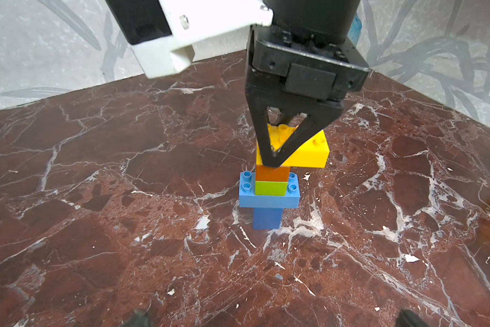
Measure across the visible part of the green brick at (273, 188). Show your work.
Real size ≈ 3.1 cm
Edges: (255, 187), (286, 189)
Size in pixels = sqrt((286 - 255)^2 + (189 - 187)^2) = 31 px
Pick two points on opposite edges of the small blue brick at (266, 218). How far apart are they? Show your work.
Real size ≈ 3.3 cm
Edges: (253, 218), (281, 219)
Size in pixels = sqrt((281 - 253)^2 + (219 - 218)^2) = 28 px
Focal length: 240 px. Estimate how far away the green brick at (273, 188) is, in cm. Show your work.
Distance from the camera = focal length * real size / size in pixels = 240 * 3.1 / 31 = 24.0 cm
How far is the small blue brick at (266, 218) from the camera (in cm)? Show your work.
Distance from the camera = focal length * real size / size in pixels = 240 * 3.3 / 28 = 28.3 cm
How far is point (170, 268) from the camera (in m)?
0.252
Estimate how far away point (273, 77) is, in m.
0.144
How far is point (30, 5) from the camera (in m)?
0.377
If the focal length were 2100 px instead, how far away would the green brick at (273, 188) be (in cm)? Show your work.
Distance from the camera = focal length * real size / size in pixels = 2100 * 3.1 / 31 = 210.0 cm
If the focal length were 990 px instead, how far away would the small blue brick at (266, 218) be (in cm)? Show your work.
Distance from the camera = focal length * real size / size in pixels = 990 * 3.3 / 28 = 116.7 cm
